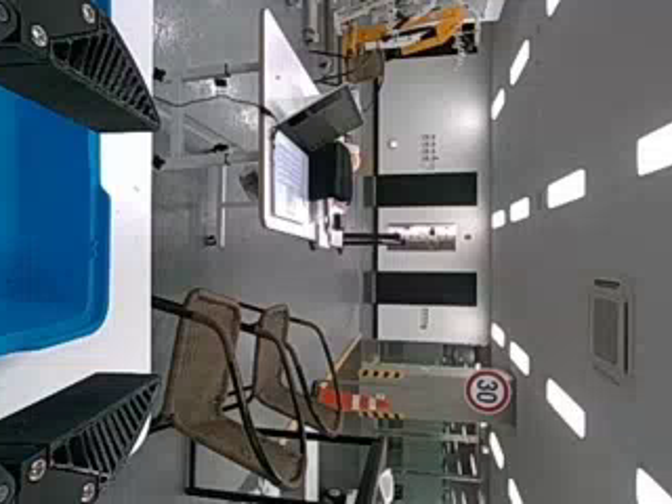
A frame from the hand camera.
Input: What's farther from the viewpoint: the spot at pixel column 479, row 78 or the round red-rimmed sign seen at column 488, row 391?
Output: The spot at pixel column 479, row 78, by depth.
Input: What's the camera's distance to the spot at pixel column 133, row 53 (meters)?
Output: The camera is 0.551 m from the spot at pixel column 133, row 53.
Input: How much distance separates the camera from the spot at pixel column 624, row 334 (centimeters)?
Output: Looks like 367.4 cm.
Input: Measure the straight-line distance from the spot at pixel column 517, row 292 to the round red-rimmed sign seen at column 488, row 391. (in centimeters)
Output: approx 312.4 cm
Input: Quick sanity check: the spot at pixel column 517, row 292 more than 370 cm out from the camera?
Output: yes
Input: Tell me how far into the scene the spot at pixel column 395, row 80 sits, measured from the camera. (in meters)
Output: Maybe 8.648 m.
